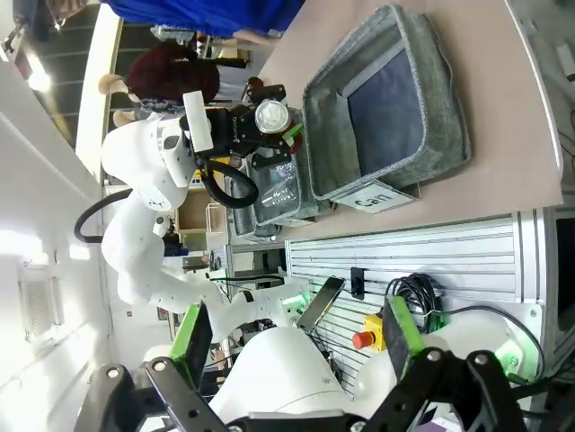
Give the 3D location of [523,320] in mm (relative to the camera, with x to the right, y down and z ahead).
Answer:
(352, 148, 382)

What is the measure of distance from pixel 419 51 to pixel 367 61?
0.570 ft

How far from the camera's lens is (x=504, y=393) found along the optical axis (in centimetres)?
6.9

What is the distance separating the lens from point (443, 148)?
0.323 meters

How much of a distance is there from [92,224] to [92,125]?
70.48 inches

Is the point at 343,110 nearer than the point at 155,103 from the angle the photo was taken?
Yes

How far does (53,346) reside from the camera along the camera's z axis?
247.8 centimetres

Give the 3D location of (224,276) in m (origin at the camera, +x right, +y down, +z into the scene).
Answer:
(-0.492, 0.422, 2.441)

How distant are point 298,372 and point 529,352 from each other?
0.342 meters

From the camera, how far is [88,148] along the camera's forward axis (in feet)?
16.111

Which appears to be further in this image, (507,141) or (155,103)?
(155,103)

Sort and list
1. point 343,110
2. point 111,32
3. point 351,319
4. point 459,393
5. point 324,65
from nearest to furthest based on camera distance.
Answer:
point 459,393, point 324,65, point 343,110, point 351,319, point 111,32

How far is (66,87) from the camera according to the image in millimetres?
4697

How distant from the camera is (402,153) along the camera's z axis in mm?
453

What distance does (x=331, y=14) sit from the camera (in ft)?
1.981

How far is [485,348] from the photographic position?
382mm

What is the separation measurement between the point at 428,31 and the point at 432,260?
0.419 meters

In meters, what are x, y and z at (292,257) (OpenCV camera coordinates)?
(0.016, 0.141, 1.265)

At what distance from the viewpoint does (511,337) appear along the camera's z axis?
38.7cm

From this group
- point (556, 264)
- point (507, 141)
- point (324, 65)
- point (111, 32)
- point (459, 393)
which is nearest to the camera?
point (459, 393)

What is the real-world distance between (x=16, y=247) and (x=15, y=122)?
1067 mm

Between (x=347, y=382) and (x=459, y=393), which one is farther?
(x=347, y=382)

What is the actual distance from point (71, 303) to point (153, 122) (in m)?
3.888
